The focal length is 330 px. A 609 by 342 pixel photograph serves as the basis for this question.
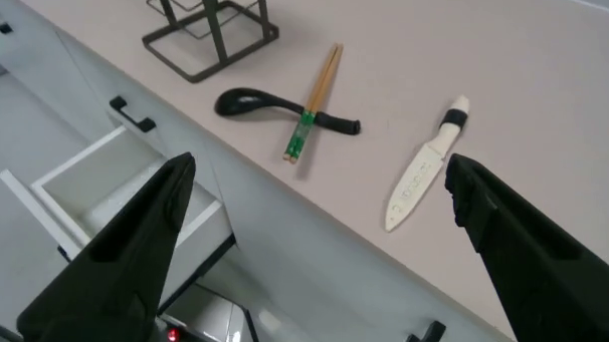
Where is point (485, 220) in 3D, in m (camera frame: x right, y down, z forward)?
(0.053, 0.014, 0.095)

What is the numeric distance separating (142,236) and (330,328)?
742 millimetres

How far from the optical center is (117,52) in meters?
0.429

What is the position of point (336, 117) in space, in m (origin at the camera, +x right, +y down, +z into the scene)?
(0.034, -0.059, 0.361)

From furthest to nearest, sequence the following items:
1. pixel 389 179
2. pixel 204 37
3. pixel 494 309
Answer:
pixel 204 37 → pixel 389 179 → pixel 494 309

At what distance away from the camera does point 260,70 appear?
1.382 ft

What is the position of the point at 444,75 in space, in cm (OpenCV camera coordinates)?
(18.5, -12.7, 43.3)

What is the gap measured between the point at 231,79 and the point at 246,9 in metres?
0.150

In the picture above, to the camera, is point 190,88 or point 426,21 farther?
point 426,21

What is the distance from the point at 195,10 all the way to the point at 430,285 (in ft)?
1.605

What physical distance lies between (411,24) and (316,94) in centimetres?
24.1

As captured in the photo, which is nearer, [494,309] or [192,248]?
[494,309]

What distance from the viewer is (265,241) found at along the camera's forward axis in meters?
0.570

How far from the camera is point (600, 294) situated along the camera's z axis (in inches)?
2.56

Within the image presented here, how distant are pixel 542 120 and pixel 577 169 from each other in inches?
2.88

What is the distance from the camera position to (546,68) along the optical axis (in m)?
0.455

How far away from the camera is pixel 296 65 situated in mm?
430

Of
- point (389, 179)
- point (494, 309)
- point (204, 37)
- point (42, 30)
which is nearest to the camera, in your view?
point (494, 309)

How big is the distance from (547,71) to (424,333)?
39.2cm

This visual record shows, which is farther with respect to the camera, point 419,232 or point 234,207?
point 234,207

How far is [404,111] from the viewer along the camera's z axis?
1.276 ft

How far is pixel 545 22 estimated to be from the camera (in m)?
0.527

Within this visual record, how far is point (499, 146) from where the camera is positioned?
36.4 cm
